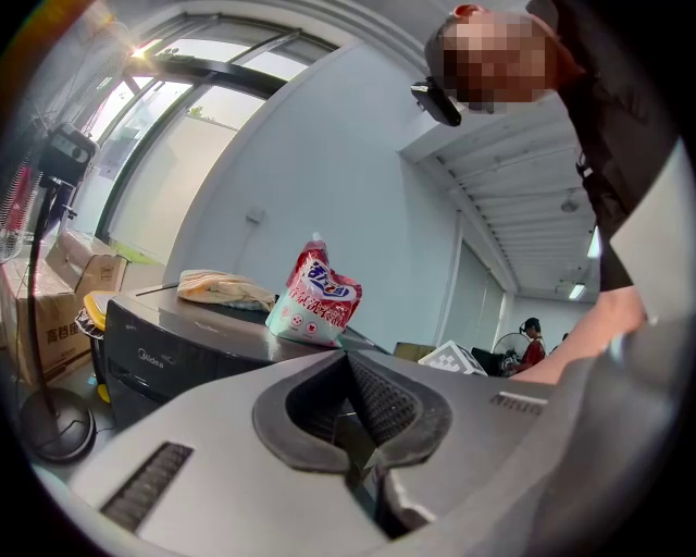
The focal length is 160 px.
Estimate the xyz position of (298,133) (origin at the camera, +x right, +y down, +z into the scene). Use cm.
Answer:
(-32.8, -98.7, 91.4)

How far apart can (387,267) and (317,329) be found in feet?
3.45

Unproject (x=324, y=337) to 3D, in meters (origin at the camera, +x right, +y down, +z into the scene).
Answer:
(-0.044, 0.133, 0.329)

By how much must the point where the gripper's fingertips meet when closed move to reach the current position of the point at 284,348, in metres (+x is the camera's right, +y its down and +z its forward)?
(-0.115, 0.077, 0.153)

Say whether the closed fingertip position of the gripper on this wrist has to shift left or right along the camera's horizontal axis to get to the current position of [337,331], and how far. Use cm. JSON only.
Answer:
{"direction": "left", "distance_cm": 2.6}

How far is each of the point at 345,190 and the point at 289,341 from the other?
107.6 cm

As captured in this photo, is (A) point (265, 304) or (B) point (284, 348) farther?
(A) point (265, 304)

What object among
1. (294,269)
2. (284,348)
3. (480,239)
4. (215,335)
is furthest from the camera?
(480,239)

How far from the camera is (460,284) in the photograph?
214.6cm

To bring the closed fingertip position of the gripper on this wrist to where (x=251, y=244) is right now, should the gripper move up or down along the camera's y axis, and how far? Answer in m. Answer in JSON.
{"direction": "up", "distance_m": 0.223}

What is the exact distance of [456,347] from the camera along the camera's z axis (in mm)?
212

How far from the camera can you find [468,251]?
2264 millimetres

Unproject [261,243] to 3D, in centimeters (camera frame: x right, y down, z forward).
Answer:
(-47.9, -17.8, 86.9)

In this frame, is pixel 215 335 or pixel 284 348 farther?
pixel 284 348

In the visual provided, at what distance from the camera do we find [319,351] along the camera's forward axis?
0.990 feet

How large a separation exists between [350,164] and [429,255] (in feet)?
3.62

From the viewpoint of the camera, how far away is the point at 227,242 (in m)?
0.78

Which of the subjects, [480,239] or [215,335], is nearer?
[215,335]

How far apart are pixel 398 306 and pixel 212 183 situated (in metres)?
1.59

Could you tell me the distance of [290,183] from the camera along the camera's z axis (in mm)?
923

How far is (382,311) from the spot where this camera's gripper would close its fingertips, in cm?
122.4

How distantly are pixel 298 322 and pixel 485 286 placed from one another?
3798 millimetres

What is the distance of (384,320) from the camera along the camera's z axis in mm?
1291

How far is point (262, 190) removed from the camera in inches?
33.58

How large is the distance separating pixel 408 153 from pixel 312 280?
1.66 metres

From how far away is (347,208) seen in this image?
43.44 inches

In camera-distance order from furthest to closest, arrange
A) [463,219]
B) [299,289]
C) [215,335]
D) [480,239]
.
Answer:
1. [480,239]
2. [463,219]
3. [299,289]
4. [215,335]
